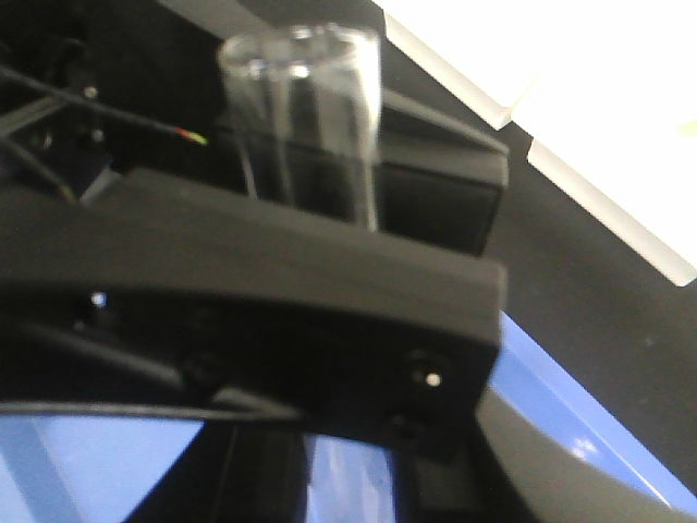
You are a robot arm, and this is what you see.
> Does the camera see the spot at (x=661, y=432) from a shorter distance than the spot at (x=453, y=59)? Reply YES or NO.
YES
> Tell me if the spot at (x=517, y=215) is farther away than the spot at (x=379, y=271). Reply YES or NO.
YES
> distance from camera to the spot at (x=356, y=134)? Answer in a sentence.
That's 8.5 cm.
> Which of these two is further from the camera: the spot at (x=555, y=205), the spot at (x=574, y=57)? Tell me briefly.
Probably the spot at (x=555, y=205).
